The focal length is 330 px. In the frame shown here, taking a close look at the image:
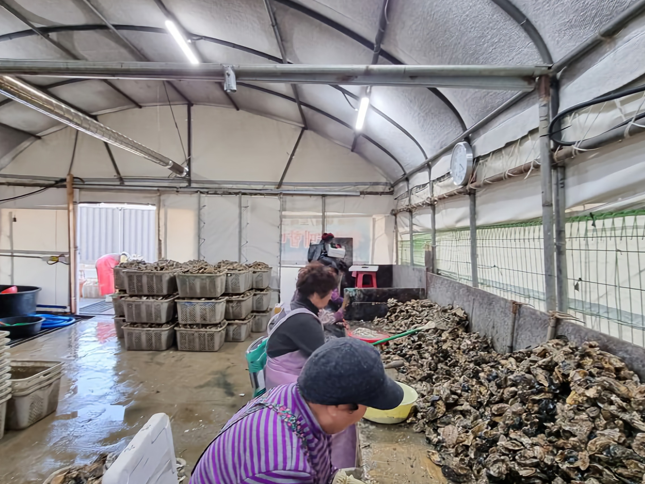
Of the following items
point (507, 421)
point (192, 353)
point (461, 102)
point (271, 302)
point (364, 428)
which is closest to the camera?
point (507, 421)

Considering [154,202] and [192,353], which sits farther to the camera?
[154,202]

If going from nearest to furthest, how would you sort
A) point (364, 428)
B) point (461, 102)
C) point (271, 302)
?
point (364, 428) → point (461, 102) → point (271, 302)

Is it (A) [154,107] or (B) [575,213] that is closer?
(B) [575,213]

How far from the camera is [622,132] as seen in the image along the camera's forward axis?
4.84 feet

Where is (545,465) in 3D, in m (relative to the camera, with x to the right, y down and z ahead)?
(0.79, 0.80, 1.11)

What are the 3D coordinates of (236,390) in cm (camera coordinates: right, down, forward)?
(-86, 150, 323)

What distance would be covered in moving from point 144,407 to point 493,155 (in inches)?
145

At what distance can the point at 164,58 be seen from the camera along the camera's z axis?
5.01 meters

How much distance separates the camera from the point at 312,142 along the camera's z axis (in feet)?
22.0

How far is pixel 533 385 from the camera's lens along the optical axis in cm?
143

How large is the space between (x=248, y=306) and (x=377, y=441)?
3.90m

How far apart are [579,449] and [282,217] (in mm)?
6078

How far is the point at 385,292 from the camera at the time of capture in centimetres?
406

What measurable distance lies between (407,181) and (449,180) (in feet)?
6.08

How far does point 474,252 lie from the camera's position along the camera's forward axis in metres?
3.16

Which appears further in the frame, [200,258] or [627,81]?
[200,258]

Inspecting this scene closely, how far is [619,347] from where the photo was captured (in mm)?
1332

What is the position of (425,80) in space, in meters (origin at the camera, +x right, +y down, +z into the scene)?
(0.66, -1.02, 2.19)

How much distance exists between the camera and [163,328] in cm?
445

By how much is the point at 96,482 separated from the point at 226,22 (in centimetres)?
397

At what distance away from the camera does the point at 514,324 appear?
6.69ft

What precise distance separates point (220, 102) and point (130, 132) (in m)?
2.01
